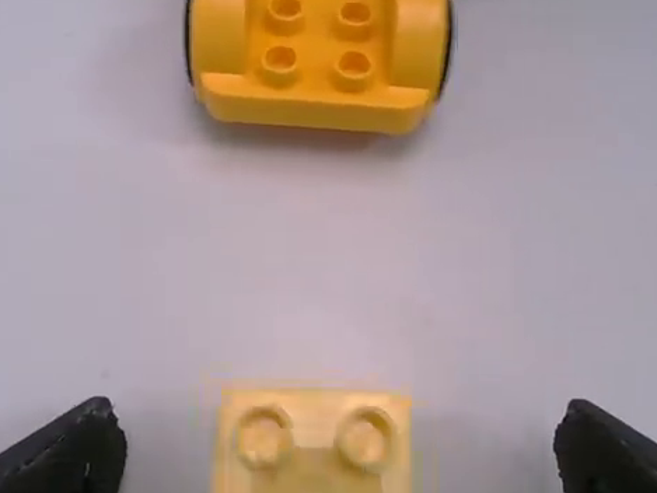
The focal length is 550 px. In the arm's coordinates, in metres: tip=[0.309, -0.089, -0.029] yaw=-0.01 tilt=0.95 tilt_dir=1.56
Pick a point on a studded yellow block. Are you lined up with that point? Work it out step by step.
Studded yellow block: pixel (320, 16)
Where the gripper would land if lowered straight down: (336, 430)
Gap right in the picture ≈ -0.004 m
Gap up in the picture ≈ 0.089 m
Picture right, in the arm's axes = (cos(yaw), sin(yaw)) = (cos(-0.01), sin(-0.01)) = (1.000, -0.010)
Picture up, in the arm's axes = (-sin(yaw), cos(yaw)) = (0.010, 1.000)
Move = gap right * picture right + gap up * picture up = -0.004 * (1.000, -0.010) + 0.089 * (0.010, 1.000) = (-0.003, 0.089) m
New position = tip + move = (0.309, -0.089) + (-0.003, 0.089) = (0.306, 0.000) m
Distance to move = sqrt((-0.003)^2 + 0.089^2) = 0.089 m
Lined up (within 0.02 m)? 0.089 >= 0.02, so no
